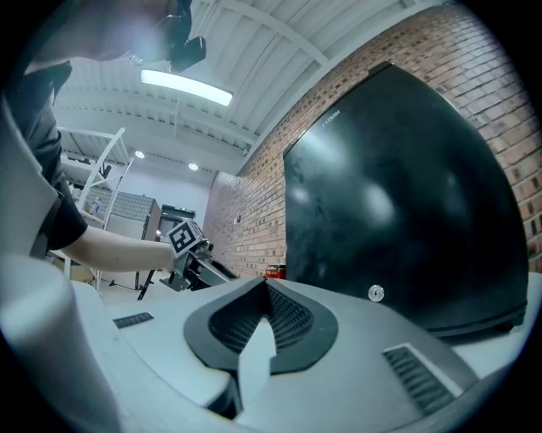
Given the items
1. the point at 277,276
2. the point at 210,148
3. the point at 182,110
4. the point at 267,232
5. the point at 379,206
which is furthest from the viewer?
the point at 210,148

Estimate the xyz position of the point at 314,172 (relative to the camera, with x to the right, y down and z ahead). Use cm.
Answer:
(9.8, -9.4, 26.6)

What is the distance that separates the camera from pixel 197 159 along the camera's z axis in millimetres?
2111

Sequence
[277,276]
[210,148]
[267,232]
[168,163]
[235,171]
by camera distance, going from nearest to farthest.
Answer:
[277,276], [267,232], [210,148], [235,171], [168,163]

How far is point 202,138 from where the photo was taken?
1939 mm

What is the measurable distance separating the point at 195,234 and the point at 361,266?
0.303m

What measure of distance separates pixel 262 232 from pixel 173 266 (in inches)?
37.69

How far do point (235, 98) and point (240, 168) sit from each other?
3.973 feet

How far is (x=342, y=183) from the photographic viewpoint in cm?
20.1

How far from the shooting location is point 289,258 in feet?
0.954

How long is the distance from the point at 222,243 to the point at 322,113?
2.391m

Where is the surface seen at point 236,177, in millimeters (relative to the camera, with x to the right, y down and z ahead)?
(-649, -745, 2389)

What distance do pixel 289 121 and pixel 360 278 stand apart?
1.530 meters

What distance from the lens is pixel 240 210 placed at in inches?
71.43

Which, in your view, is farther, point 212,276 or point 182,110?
point 182,110

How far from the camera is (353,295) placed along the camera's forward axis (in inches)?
5.70

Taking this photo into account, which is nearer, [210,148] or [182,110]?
[182,110]

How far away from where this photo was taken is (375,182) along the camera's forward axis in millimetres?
151

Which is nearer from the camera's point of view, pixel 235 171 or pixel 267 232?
pixel 267 232

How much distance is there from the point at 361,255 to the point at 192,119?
7.908 feet

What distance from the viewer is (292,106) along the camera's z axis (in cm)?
120.1

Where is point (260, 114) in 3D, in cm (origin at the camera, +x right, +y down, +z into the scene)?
(-15.0, -157.1, 168.4)

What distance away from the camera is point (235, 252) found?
5.424ft
